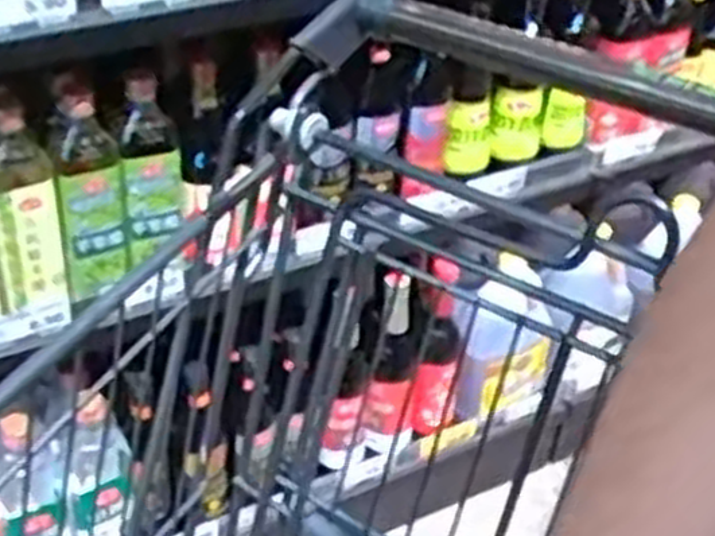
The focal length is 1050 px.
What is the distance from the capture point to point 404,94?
1131 millimetres

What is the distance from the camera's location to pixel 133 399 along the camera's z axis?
43.27 inches

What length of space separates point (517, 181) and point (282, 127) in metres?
0.69

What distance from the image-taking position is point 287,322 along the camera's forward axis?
1.17 m

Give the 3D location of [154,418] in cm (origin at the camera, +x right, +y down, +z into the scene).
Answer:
(-22.1, 16.3, 112.5)

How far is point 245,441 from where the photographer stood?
1225 millimetres

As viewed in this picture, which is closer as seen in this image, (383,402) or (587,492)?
(587,492)

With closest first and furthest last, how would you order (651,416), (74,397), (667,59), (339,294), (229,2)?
(651,416), (229,2), (74,397), (339,294), (667,59)

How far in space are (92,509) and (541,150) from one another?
673 millimetres

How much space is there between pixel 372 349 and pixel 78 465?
0.38m

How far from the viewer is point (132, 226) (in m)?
1.02

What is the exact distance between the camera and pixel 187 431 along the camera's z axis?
1.17 m

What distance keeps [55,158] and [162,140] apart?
0.340ft

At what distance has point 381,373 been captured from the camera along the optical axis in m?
1.31

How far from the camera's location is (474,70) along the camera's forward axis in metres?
1.18

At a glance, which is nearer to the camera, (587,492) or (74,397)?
(587,492)

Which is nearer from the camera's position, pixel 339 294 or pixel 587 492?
pixel 587 492

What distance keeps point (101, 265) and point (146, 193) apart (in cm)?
8.4

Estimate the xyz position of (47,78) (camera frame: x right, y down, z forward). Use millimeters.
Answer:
(-267, -163, 890)

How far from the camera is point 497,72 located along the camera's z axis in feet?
3.94

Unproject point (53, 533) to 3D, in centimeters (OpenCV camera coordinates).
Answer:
(-33.2, 29.0, 112.3)

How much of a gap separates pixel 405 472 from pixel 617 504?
40.42 inches

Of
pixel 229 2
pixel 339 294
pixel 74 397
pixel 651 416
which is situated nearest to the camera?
pixel 651 416
